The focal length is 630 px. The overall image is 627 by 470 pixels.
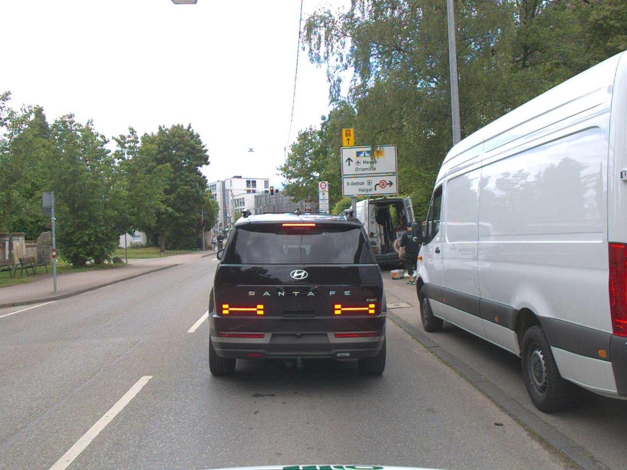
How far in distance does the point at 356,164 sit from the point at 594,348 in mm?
18806

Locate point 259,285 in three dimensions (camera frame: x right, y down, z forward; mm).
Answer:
(-508, 455, 5932)

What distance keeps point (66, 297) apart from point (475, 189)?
14802mm

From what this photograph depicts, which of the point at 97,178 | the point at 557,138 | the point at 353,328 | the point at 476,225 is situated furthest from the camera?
the point at 97,178

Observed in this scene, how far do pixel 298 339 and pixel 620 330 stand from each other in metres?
2.92

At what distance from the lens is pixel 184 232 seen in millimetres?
70757

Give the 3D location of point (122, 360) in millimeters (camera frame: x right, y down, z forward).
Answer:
(-2374, 1483, 7806)

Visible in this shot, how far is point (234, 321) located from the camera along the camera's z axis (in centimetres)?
602

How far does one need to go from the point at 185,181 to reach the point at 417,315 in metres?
49.4

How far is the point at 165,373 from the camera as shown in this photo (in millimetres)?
7002

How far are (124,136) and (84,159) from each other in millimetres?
3625

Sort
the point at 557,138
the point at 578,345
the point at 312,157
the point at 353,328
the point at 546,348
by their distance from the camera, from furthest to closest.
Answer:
the point at 312,157
the point at 353,328
the point at 546,348
the point at 557,138
the point at 578,345

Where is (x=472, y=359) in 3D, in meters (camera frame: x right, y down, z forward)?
(1.88, 1.40, 7.53)

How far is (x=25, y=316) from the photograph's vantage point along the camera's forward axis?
13.8m

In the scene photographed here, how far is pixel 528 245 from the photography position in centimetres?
559

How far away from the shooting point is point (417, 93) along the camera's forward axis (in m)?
20.0

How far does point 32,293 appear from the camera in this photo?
1910cm

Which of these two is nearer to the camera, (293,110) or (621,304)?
(621,304)

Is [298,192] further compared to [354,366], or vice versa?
[298,192]

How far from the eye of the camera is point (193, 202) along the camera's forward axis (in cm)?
5898

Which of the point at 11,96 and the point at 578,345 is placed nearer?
the point at 578,345

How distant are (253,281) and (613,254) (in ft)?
10.3

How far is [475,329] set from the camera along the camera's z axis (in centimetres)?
745
